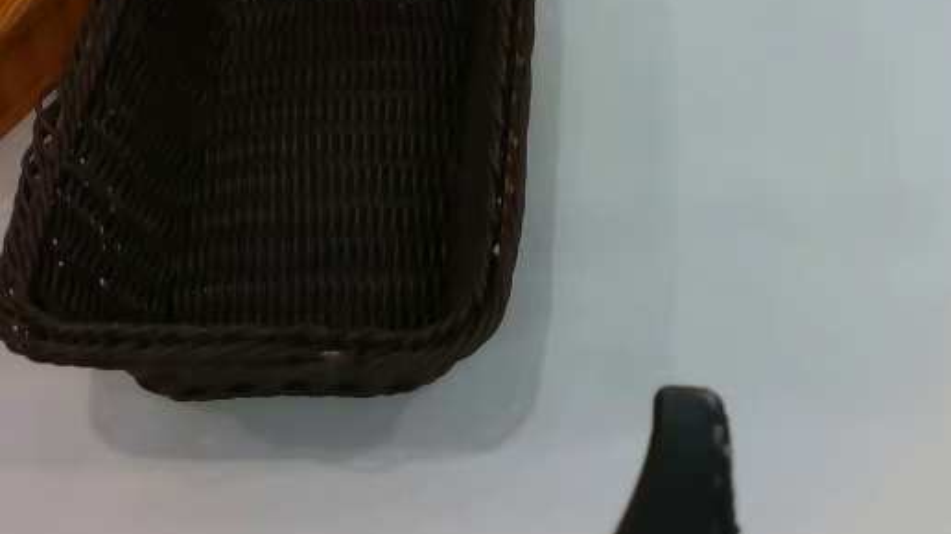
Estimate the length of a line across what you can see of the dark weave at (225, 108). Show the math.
Actual span ≈ 19.4 cm
Edges: (58, 99), (526, 127)
Span in pixels = √((526 − 58)² + (127 − 99)²) = 469 px
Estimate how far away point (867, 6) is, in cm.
59.9
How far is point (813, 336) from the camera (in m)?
0.498
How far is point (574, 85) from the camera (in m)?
0.572
